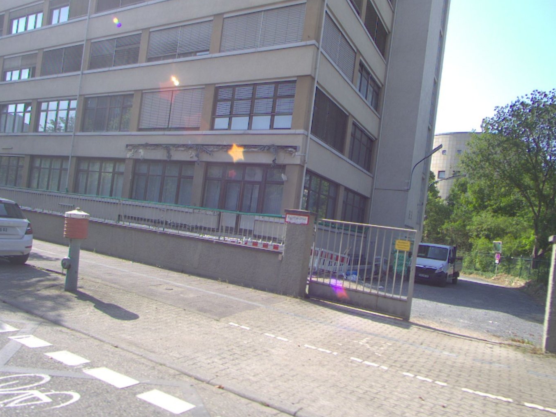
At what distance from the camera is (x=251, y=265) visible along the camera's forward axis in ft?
32.1

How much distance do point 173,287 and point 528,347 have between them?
6936mm

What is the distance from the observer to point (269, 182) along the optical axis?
2064 cm

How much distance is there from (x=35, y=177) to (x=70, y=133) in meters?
5.68

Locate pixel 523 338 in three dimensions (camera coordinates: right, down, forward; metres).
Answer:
(5.01, 2.56, 8.28)

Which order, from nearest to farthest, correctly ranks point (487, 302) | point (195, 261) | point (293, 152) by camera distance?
point (195, 261) < point (487, 302) < point (293, 152)

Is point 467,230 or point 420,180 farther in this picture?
point 467,230

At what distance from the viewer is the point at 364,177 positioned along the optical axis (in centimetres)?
2834

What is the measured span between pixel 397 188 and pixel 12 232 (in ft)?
82.0

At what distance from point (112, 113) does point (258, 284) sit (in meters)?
22.4

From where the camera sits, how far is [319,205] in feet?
74.9

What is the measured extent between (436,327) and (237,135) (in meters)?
15.7

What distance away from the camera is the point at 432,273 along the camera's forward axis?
21.5 meters

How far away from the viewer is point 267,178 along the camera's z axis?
20.9m

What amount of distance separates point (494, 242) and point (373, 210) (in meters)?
13.5

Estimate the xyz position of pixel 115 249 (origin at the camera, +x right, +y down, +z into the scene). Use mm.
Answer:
(-4932, 1194, 12199)

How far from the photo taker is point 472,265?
3848cm

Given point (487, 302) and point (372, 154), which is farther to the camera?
point (372, 154)

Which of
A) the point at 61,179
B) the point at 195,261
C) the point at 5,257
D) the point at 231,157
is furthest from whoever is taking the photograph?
the point at 61,179

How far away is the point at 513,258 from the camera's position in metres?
34.0

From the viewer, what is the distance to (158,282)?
902cm

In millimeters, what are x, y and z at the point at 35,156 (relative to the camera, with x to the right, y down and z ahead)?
(-18768, -3857, 31161)

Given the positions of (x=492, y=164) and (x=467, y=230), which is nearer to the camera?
(x=492, y=164)
